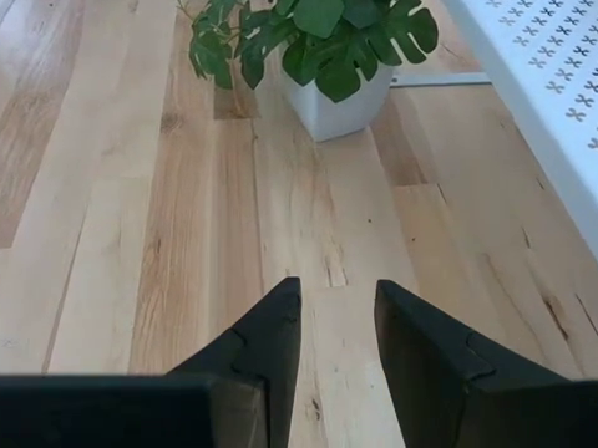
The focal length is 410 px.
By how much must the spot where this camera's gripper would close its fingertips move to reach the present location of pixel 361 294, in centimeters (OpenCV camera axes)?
(2.8, 2.4, 14.3)

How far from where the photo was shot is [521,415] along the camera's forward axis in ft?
0.150

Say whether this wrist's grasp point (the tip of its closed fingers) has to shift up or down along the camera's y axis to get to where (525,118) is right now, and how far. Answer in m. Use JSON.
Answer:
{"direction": "up", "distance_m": 0.060}

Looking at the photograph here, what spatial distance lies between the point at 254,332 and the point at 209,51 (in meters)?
0.246

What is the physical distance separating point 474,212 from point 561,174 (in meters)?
0.160

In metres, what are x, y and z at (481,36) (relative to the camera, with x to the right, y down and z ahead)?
(0.082, -0.084, 0.181)

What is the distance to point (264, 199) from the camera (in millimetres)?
294

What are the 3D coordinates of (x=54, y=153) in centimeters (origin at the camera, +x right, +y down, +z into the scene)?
(-19.1, -5.5, 31.7)

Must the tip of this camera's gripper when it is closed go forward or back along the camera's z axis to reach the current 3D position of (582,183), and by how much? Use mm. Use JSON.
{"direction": "forward", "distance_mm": 20}

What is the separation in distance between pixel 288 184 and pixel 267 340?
239mm

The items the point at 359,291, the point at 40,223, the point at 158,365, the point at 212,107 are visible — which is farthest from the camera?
the point at 212,107

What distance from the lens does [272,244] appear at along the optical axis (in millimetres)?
273

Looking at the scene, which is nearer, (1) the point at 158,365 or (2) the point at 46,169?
(1) the point at 158,365

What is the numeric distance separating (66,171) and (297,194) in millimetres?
176

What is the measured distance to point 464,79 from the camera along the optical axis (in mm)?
380

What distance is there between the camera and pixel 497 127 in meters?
0.346

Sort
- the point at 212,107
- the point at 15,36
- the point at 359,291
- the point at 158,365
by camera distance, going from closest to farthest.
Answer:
1. the point at 158,365
2. the point at 359,291
3. the point at 212,107
4. the point at 15,36

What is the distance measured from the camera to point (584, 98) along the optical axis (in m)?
0.152

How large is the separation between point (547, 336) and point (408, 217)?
11.2 centimetres

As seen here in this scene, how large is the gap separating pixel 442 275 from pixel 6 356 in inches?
10.30

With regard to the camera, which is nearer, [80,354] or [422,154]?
[80,354]

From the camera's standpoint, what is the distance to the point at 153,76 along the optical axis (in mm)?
376

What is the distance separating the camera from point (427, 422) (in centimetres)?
7.1

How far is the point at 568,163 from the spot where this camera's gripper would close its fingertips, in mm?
92

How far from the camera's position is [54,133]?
1.084 ft

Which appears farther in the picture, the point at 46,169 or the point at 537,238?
the point at 46,169

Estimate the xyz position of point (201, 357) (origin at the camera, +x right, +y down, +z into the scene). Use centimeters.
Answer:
(-1.6, 2.1, 6.5)
